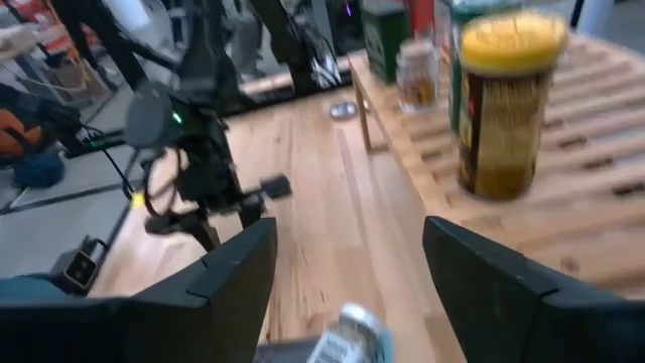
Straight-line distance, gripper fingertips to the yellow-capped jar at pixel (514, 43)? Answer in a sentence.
The straight-line distance between the gripper tips and the yellow-capped jar at pixel (514, 43) is 13 centimeters.
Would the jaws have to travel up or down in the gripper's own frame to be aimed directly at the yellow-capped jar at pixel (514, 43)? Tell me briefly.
Go up.
